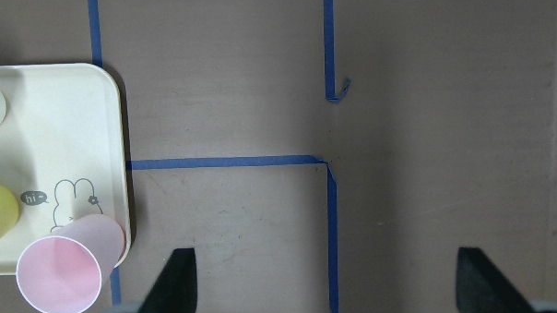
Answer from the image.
**Question:** From the jaws, how far left or right is the cup seen at (65, 269)? I need it in meters.
**Answer:** 0.253 meters to the left.

**Question:** Would the cup seen at (65, 269) remain out ahead of the end effector after it moves 0.45 meters forward?
**Answer:** No.

**Question:** by how far is the cup seen at (65, 269) above or below the gripper axis in the wrist cam image
I need it in meters.
**Answer:** 0.144 meters down.

